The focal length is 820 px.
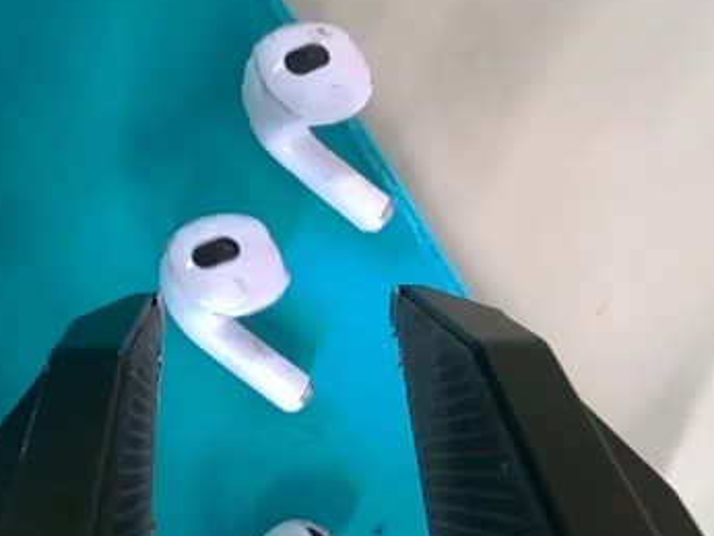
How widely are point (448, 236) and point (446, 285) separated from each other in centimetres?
1.1

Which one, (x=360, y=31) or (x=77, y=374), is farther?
(x=360, y=31)

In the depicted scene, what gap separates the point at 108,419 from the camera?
0.07 meters

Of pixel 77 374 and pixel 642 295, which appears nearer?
pixel 77 374

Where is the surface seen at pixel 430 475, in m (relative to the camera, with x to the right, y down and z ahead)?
(0.008, 0.023, 0.093)

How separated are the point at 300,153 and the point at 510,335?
0.213ft

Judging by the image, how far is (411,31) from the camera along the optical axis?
0.513ft

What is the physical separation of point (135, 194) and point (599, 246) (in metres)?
0.09

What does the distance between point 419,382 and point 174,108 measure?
7.4 centimetres

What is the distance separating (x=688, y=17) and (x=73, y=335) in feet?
0.47

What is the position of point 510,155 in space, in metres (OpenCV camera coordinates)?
(0.029, -0.022, 0.164)

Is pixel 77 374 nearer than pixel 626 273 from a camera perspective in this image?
Yes

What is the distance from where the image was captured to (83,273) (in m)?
0.14

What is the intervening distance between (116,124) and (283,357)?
2.00 inches

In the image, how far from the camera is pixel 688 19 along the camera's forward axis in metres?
0.17

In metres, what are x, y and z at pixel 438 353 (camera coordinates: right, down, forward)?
(0.008, 0.009, 0.087)

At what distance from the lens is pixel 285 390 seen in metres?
0.14

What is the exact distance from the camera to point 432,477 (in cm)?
9.1

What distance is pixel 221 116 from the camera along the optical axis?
144 mm

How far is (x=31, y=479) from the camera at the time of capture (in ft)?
0.20

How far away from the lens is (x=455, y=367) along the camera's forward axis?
8.2 cm
